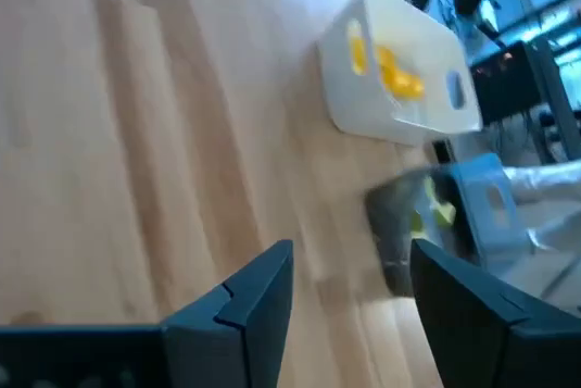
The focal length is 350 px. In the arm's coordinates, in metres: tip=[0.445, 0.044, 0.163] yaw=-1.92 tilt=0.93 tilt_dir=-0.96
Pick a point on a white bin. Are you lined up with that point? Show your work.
White bin: at (392, 126)
Spot straight below the gripper: (184, 292)
Error right in the picture ≈ 0.181 m
Error up in the picture ≈ 0.178 m
Picture right, in the arm's axes = (cos(yaw), sin(yaw)) = (cos(-1.92), sin(-1.92)) = (-0.342, -0.940)
Picture up, in the arm's axes = (-sin(yaw), cos(yaw)) = (0.940, -0.342)
Move = error right * picture right + error up * picture up = 0.181 * (-0.342, -0.940) + 0.178 * (0.940, -0.342) = (0.105, -0.231) m
New position = tip + move = (0.445, 0.044) + (0.105, -0.231) = (0.550, -0.187) m
Length of the move = sqrt(0.105^2 + (-0.231)^2) = 0.254 m
Lined up (within 0.02 m)? 0.254 >= 0.02, so no
